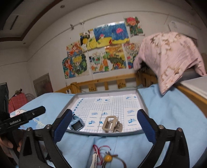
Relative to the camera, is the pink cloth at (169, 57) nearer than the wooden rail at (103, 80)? yes
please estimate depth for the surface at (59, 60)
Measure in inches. Maybe 49.9 inches.
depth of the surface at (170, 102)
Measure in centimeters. I'd say 21.0 centimeters.
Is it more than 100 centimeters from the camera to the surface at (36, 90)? yes
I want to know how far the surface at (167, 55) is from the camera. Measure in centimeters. About 27.3 centimeters.
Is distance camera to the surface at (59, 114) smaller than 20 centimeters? no
